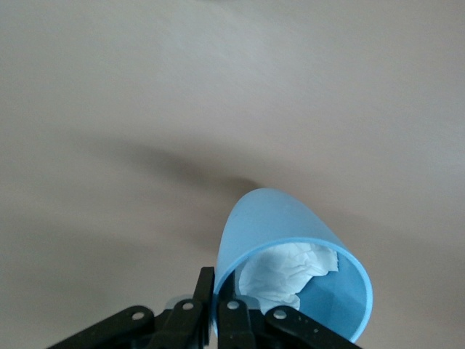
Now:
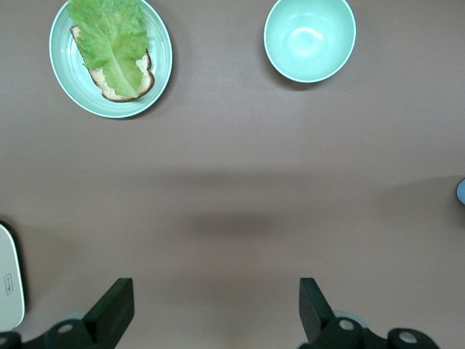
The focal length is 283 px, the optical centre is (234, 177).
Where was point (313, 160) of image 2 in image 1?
[166, 124]
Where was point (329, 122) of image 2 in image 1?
[209, 67]
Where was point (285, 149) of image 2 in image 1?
[122, 89]
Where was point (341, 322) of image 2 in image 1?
on the gripper
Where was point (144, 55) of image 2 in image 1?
out of view
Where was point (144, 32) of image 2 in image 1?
out of view
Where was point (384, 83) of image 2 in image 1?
[318, 33]
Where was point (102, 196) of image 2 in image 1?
out of view
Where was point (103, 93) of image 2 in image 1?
out of view
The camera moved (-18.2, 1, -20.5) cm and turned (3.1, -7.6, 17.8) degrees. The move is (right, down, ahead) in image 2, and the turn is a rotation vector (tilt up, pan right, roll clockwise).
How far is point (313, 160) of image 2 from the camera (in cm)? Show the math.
In image 1: (166, 124)
Lens distortion: small
With the camera's turn undone = (166, 124) rotated by (-3.1, 7.6, -17.8) degrees = (194, 157)
Shift in x = 194 − 313 = -119 px
Pixels from centre = 194 − 234 = -40 px
Depth = (focal length × move right − pixels from centre × move ahead) ÷ shift = (283 × (-18.2) − (-40) × (-20.5)) ÷ (-119) = (-5150.6 − 820) ÷ (-119) = -5970.6 ÷ (-119) = 50.2 cm
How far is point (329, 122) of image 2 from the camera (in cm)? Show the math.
In image 1: (209, 67)
Lens distortion: small
With the camera's turn undone = (209, 67) rotated by (-3.1, 7.6, -17.8) degrees = (217, 92)
Shift in x = 217 − 329 = -112 px
Pixels from centre = 217 − 234 = -17 px
Depth = (focal length × move right − pixels from centre × move ahead) ÷ shift = (283 × (-18.2) − (-17) × (-20.5)) ÷ (-112) = (-5150.6 − 348.5) ÷ (-112) = -5499.1 ÷ (-112) = 49.1 cm
